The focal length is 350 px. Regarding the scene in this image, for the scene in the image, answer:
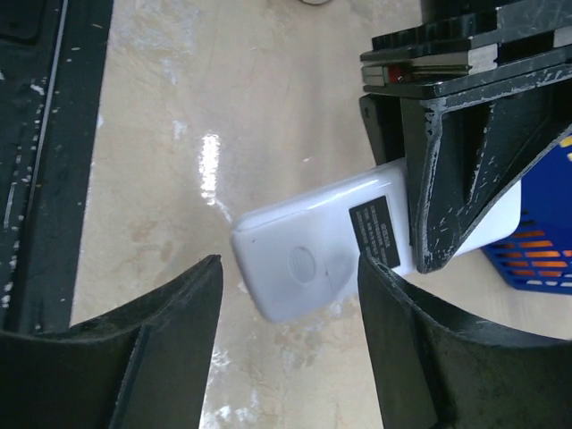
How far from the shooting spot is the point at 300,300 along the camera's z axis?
0.159m

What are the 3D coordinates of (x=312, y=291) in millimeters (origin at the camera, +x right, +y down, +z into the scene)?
(9, 32, 158)

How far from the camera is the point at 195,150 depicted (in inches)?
13.35

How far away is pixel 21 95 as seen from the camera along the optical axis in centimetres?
28.4

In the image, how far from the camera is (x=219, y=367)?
305 millimetres

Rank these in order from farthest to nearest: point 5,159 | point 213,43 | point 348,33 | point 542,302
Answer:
1. point 542,302
2. point 348,33
3. point 213,43
4. point 5,159

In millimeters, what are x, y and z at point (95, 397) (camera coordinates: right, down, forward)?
(-33, 29, 58)

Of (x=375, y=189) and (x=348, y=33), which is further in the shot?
(x=348, y=33)

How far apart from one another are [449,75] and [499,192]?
6.0cm

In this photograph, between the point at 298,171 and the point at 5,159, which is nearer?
the point at 5,159

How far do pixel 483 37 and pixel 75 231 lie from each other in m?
0.301

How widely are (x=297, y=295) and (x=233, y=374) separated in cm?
19.1

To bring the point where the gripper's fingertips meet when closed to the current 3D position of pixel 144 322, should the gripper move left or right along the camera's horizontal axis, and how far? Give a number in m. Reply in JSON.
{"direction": "left", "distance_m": 0.031}

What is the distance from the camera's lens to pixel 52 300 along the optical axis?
0.265m

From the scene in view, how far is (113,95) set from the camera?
12.51 inches

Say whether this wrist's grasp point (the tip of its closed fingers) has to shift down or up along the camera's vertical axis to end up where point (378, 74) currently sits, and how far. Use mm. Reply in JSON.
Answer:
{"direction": "up", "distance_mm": 77}

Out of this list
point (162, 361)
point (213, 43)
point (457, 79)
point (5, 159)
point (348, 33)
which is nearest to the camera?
point (162, 361)

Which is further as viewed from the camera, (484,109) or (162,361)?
(484,109)

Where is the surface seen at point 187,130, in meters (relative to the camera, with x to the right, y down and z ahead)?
(-0.103, -0.086, 0.340)

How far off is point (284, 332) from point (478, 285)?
0.927 ft

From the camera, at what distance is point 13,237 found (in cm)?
26.2

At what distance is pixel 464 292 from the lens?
447 millimetres

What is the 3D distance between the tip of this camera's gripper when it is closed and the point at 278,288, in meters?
0.014

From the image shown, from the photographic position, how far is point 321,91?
1.380ft

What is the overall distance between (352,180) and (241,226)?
0.050 metres

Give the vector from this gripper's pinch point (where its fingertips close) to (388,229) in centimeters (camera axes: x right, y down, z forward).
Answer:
(4.3, -1.4, 0.4)
